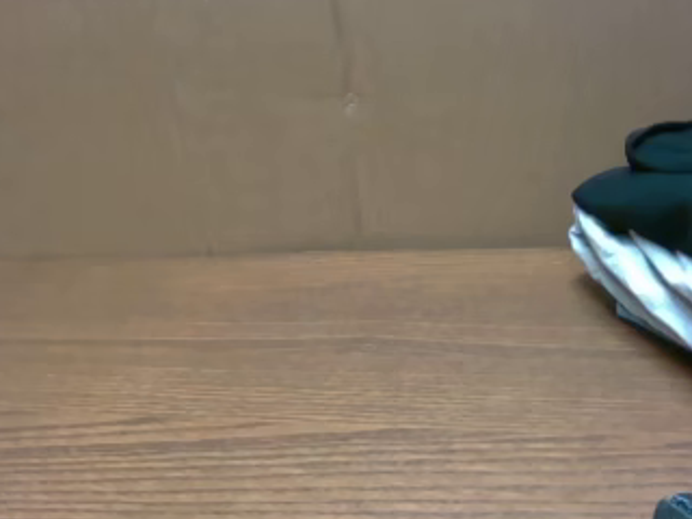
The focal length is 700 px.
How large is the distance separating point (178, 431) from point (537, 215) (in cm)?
36.1

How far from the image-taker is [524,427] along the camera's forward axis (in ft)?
1.310

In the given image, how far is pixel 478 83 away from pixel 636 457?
32.1 centimetres

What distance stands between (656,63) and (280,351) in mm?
362

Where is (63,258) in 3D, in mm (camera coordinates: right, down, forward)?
(-287, -1, 701)

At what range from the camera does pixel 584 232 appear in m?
0.505

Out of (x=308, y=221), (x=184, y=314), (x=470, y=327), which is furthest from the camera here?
(x=308, y=221)

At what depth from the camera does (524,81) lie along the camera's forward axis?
1.861ft

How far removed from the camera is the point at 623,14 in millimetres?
536

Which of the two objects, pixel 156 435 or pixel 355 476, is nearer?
pixel 355 476

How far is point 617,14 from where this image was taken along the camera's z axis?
53.7 cm

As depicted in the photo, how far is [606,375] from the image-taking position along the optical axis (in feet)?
1.439

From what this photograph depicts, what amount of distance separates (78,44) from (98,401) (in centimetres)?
31.5

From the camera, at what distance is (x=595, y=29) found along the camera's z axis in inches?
21.39

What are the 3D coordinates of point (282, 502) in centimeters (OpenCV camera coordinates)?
(-3.3, 12.6, 36.0)

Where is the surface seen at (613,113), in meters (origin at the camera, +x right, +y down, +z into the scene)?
(0.214, -0.117, 0.571)

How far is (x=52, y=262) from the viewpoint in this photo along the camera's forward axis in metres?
0.692

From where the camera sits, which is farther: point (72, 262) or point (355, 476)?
point (72, 262)

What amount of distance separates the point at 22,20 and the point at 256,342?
34.7 centimetres

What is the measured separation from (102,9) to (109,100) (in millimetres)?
77

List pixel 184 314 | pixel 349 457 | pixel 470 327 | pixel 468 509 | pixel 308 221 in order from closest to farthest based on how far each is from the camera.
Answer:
pixel 468 509 → pixel 349 457 → pixel 470 327 → pixel 184 314 → pixel 308 221

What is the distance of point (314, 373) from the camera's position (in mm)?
469

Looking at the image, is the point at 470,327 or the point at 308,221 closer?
the point at 470,327
